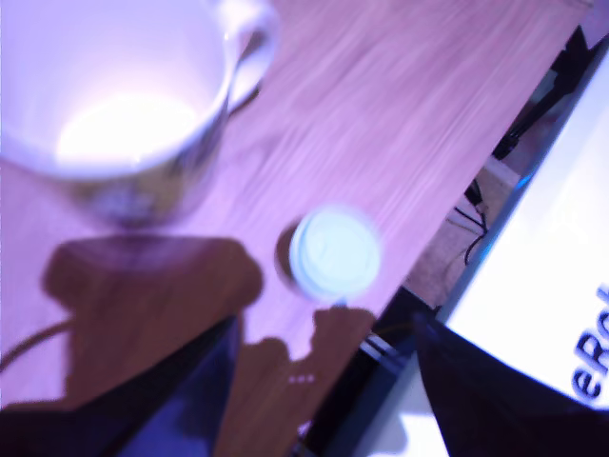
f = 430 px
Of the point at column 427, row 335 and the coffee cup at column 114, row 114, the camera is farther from the coffee cup at column 114, row 114.
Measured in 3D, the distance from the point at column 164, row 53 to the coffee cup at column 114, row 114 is 0.037 m.
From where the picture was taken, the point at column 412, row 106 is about 0.248 m away.
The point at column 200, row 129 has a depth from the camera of 0.131 m.
